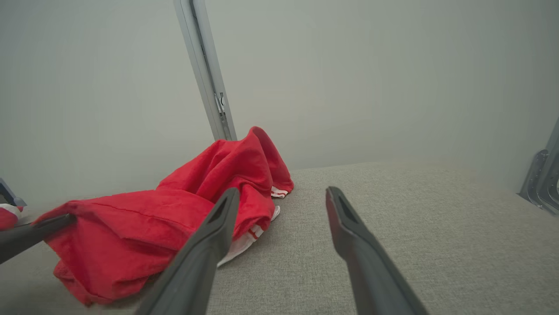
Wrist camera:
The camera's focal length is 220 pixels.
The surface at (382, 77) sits 572 mm from the camera.
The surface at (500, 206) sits 260 mm from the camera.
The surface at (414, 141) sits 647 mm from the camera.
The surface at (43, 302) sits 213 mm from the camera.
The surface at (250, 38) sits 555 mm from the camera.
